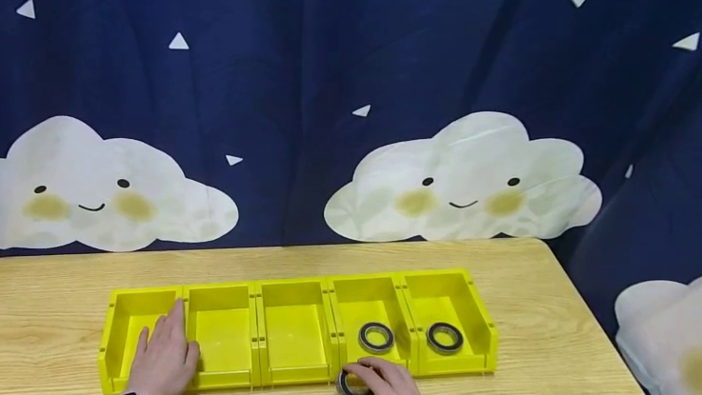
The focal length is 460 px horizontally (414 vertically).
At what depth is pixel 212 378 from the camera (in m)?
0.579

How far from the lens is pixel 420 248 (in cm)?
84.6

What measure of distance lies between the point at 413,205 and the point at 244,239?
292mm

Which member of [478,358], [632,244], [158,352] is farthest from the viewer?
[632,244]

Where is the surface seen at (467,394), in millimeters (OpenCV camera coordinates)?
(153, 297, 650)

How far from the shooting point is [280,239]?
0.788m

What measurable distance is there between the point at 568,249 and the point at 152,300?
2.333 feet

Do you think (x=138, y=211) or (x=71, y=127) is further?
(x=138, y=211)

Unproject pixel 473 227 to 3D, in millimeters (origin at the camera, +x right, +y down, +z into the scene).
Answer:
(206, 58, 844)

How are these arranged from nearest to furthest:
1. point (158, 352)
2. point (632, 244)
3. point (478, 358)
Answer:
point (158, 352)
point (478, 358)
point (632, 244)

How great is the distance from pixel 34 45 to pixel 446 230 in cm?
68.9

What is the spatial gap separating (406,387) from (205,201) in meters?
0.411

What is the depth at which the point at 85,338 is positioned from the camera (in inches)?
24.78

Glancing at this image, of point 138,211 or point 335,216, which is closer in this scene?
point 138,211

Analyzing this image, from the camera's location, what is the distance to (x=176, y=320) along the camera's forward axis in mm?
588

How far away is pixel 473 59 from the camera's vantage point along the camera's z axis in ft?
1.910

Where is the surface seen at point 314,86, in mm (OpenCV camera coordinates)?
(-47, -154, 579)

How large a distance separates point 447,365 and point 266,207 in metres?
0.362

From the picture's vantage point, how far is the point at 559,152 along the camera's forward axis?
2.456 feet

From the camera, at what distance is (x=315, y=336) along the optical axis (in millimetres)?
677

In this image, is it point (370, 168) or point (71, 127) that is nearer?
point (71, 127)

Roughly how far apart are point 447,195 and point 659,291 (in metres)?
0.308

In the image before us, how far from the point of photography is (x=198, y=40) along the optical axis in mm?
520
